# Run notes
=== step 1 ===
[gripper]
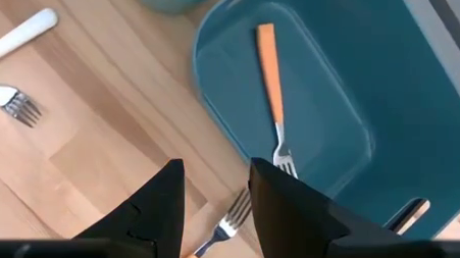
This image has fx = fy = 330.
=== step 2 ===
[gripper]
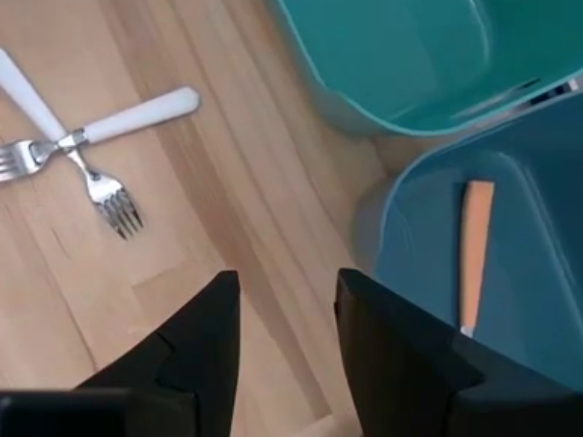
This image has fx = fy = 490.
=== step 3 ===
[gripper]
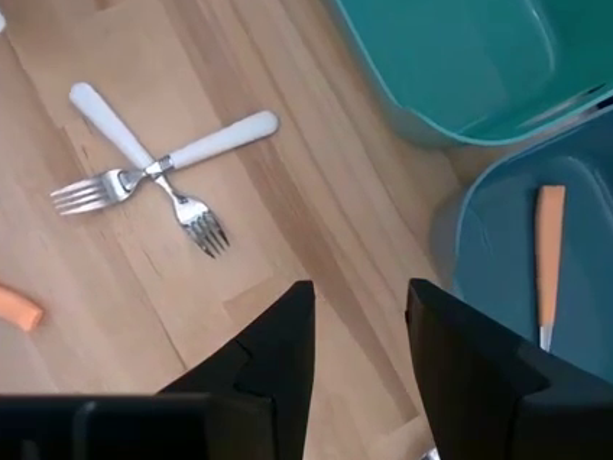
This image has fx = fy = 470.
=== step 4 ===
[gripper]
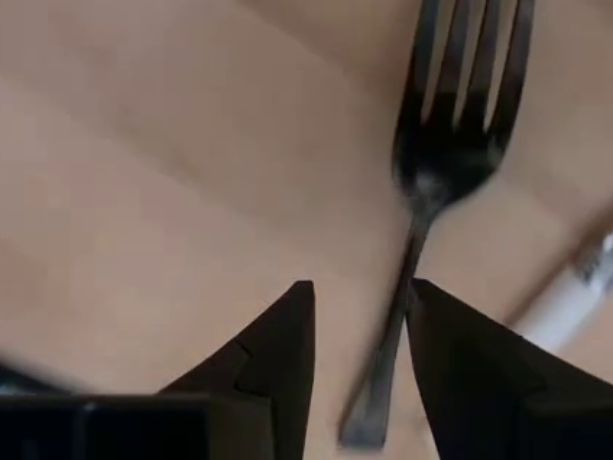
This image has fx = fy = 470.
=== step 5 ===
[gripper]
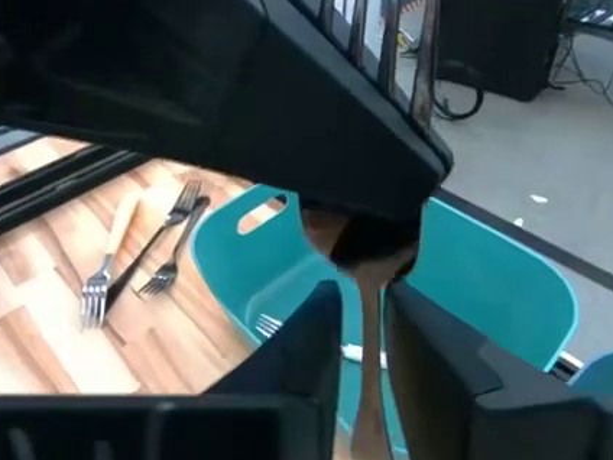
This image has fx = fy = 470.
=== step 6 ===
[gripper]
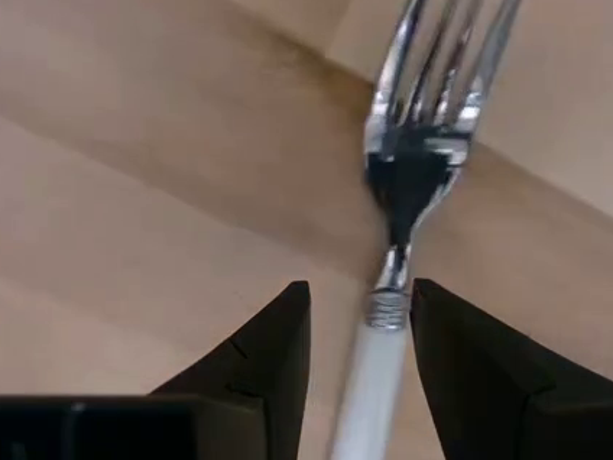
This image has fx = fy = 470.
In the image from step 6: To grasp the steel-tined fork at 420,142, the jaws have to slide right.
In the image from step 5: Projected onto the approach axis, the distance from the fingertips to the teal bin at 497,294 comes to 10 inches.
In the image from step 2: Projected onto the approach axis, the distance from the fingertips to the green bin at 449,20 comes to 12 inches.
